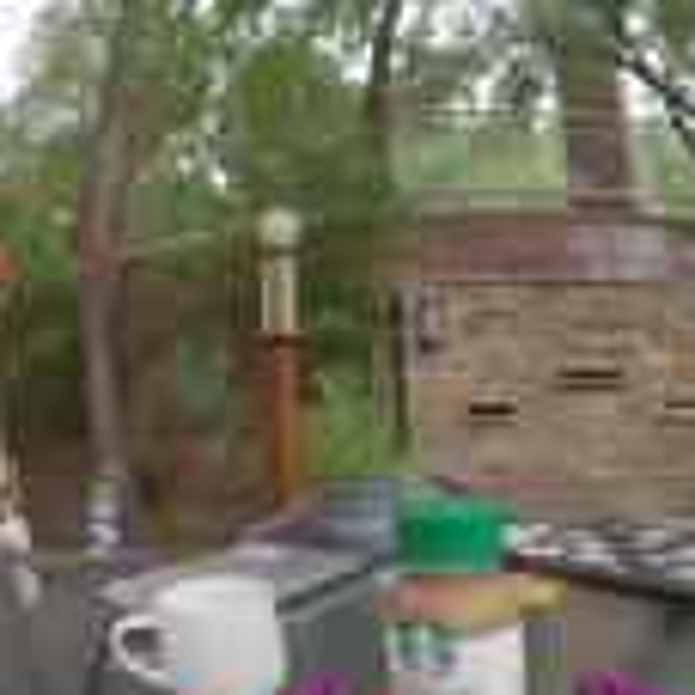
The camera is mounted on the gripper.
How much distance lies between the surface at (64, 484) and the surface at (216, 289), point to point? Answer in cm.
189.9 cm

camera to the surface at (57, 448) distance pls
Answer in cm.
361.1 cm

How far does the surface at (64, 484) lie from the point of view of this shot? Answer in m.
3.590 m

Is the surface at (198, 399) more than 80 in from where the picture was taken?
yep

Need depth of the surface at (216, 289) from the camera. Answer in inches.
132.6 in

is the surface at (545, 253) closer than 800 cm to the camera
yep

